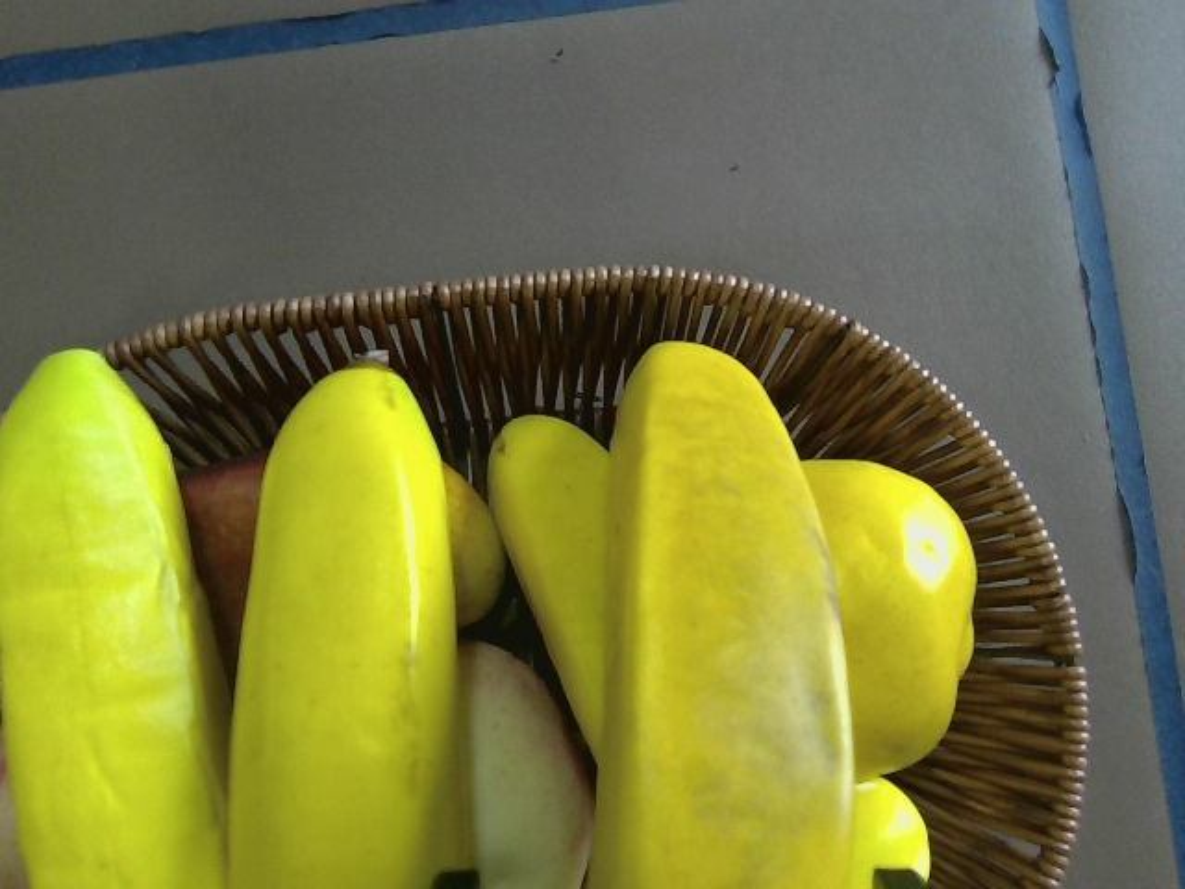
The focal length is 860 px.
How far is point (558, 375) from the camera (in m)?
0.243
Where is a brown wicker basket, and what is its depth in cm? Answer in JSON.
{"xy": [491, 350], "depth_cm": 23.2}
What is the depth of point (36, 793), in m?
0.148
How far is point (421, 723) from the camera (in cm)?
15.4
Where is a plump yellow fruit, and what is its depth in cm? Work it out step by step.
Position in the image: (902, 556)
Endpoints: (881, 466), (929, 750)
Size in the image = √((929 − 881)² + (750 − 466)²) = 288 px
Real size ≈ 6.6 cm
Distance = focal length × real size ÷ size in the image = 860 × 6.6 ÷ 288 = 19.7 cm
